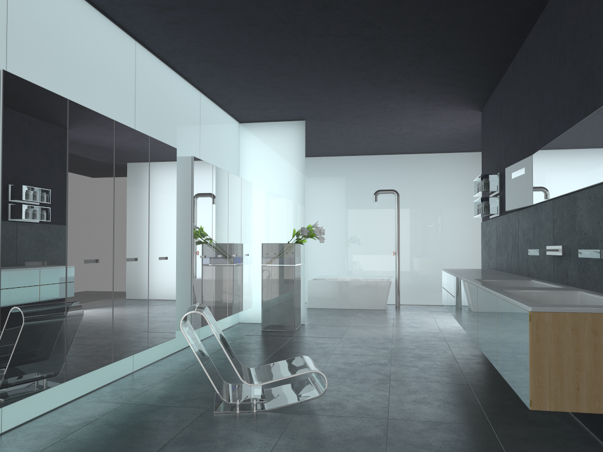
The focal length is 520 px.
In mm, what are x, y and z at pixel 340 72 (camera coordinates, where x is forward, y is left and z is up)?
(7054, -521, 2234)

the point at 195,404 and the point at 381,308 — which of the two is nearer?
the point at 195,404

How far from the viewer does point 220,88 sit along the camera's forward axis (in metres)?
7.79

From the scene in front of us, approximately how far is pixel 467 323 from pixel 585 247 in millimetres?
1584

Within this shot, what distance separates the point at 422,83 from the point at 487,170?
197 cm

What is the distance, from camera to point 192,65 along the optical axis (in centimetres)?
679

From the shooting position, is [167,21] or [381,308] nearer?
[167,21]

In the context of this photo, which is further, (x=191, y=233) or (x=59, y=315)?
(x=191, y=233)

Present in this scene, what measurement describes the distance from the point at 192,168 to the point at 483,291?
392 centimetres

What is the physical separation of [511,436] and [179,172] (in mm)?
4765

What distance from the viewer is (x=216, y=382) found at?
4626 millimetres

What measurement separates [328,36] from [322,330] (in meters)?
4.91

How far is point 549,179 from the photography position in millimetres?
4901

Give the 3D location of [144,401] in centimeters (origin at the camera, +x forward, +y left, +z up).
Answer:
(478, 144, -150)

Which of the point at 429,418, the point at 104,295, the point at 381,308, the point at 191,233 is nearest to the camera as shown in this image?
the point at 429,418

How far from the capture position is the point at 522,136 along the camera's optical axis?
6143 mm

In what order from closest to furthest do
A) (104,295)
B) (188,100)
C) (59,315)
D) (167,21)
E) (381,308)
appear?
1. (59,315)
2. (104,295)
3. (167,21)
4. (188,100)
5. (381,308)

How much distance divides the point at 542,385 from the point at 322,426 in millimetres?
1855

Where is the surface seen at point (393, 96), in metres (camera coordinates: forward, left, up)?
(8.20, -1.45, 2.21)

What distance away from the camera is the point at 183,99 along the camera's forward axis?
730 centimetres

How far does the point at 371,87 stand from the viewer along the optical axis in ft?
25.3

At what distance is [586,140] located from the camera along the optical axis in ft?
13.0

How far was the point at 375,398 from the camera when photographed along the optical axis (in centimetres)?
489
